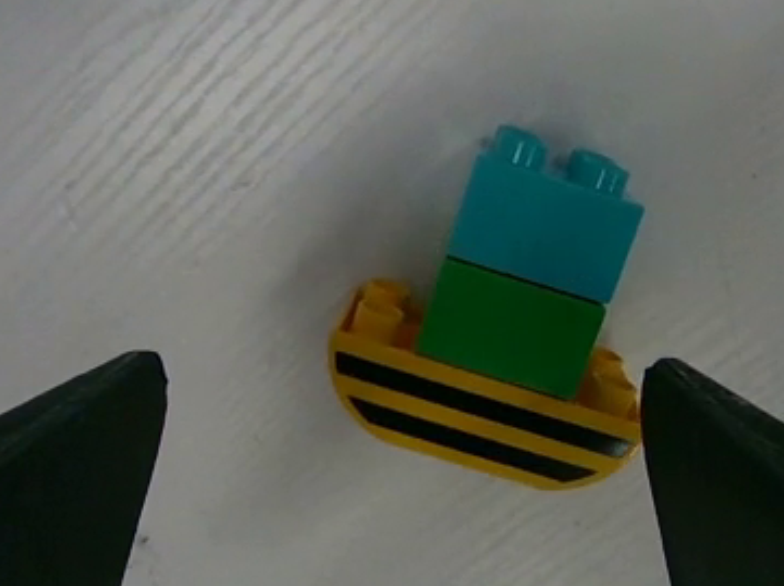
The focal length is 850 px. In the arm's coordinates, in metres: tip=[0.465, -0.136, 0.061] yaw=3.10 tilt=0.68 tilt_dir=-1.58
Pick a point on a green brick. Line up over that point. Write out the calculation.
Green brick: at (515, 330)
Spot straight below the gripper: (400, 357)
Error right in the image ~ 0.022 m
Error up in the image ~ 0.006 m
Image right, in the arm's axes = (cos(yaw), sin(yaw)) = (cos(3.10), sin(3.10)) = (-0.999, 0.042)
Image up, in the arm's axes = (-sin(yaw), cos(yaw)) = (-0.042, -0.999)
Move = error right * image right + error up * image up = 0.022 * (-0.999, 0.042) + 0.006 * (-0.042, -0.999) = (-0.022, -0.005) m
New position = tip + move = (0.465, -0.136) + (-0.022, -0.005) = (0.443, -0.141) m
Length of the move = sqrt((-0.022)**2 + (-0.005)**2) = 0.023 m
Lined up already (within 0.02 m)? 0.023 >= 0.02, so no
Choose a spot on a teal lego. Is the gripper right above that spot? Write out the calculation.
Teal lego: at (550, 226)
Spot straight below the gripper: (400, 357)
Error right in the image ~ 0.028 m
Error up in the image ~ 0.025 m
Image right, in the arm's axes = (cos(yaw), sin(yaw)) = (cos(3.10), sin(3.10)) = (-0.999, 0.042)
Image up, in the arm's axes = (-sin(yaw), cos(yaw)) = (-0.042, -0.999)
Move = error right * image right + error up * image up = 0.028 * (-0.999, 0.042) + 0.025 * (-0.042, -0.999) = (-0.029, -0.024) m
New position = tip + move = (0.465, -0.136) + (-0.029, -0.024) = (0.436, -0.160) m
Length of the move = sqrt((-0.029)**2 + (-0.024)**2) = 0.038 m
Lined up (within 0.02 m)? 0.038 >= 0.02, so no
